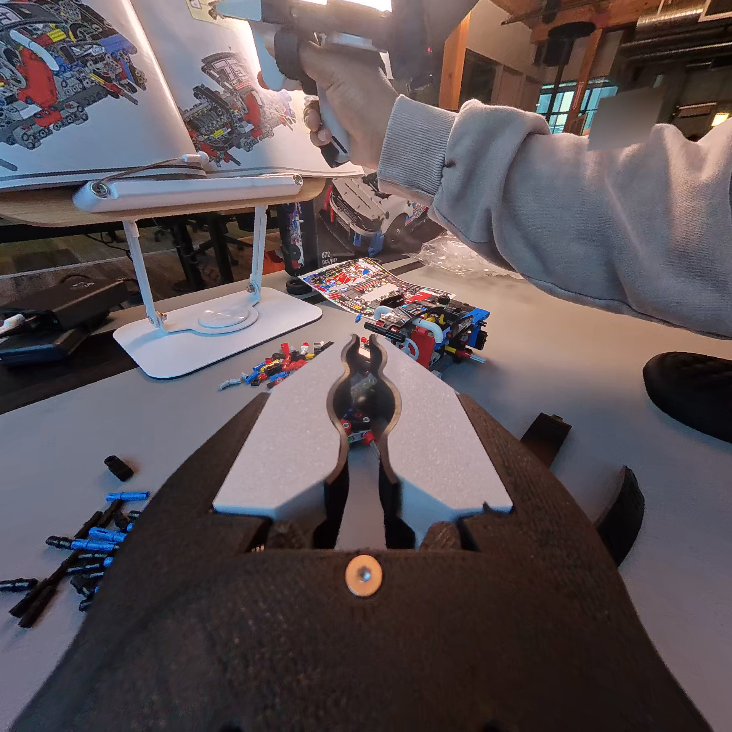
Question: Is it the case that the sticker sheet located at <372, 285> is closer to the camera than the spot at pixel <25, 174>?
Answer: Nope

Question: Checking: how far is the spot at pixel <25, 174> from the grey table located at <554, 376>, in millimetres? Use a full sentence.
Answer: In the real scene, the spot at pixel <25, 174> and the grey table located at <554, 376> are separated by 460mm, point to point.

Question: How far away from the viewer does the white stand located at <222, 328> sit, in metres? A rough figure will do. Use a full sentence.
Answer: The range from the camera to the white stand located at <222, 328> is 0.38m.

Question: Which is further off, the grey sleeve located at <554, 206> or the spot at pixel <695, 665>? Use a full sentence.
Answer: Of the grey sleeve located at <554, 206> and the spot at pixel <695, 665>, the camera is farther from the grey sleeve located at <554, 206>.

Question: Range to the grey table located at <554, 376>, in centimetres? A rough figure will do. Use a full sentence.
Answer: The grey table located at <554, 376> appears at a camera distance of 32cm.

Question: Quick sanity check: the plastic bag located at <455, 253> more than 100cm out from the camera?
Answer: Nope

